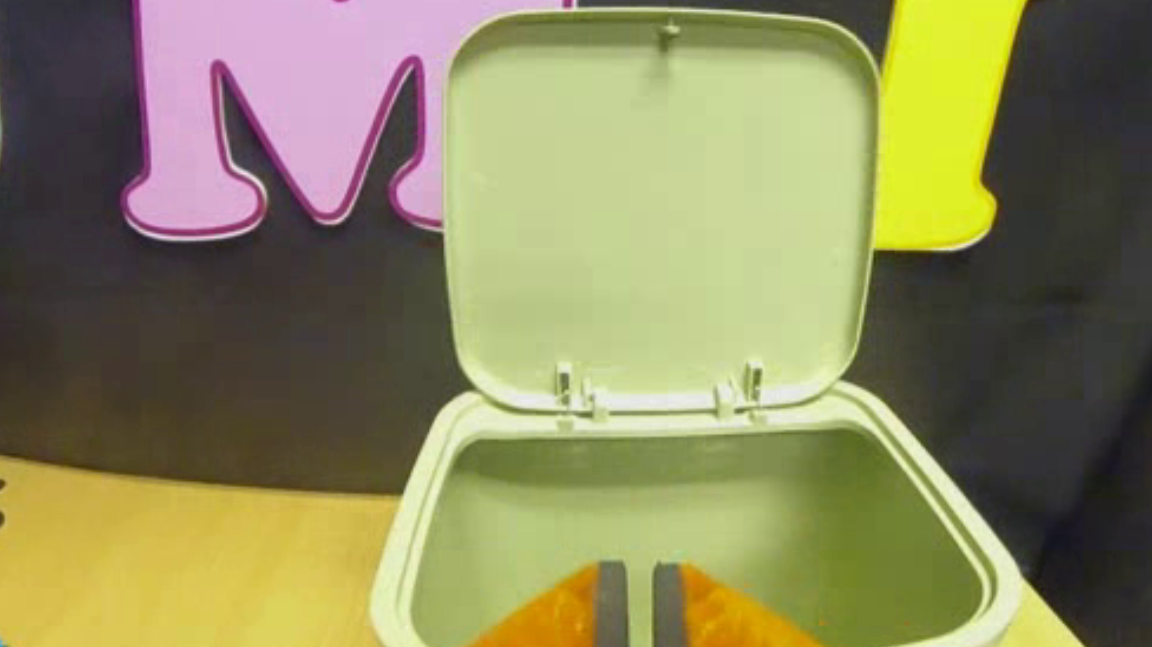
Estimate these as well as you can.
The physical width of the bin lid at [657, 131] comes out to 7.4 in.
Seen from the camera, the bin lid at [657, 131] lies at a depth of 12.2 in.
